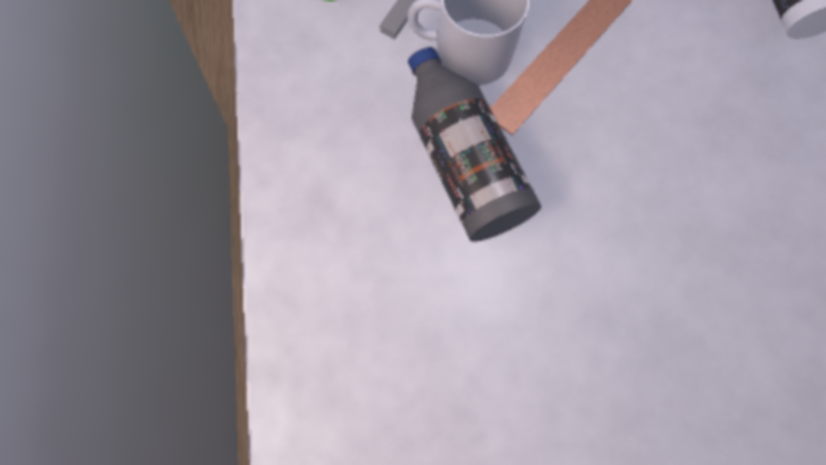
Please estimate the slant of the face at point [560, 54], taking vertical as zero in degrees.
90°
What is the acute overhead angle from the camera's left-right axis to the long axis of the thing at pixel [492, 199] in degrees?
67°
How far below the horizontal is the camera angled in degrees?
73°
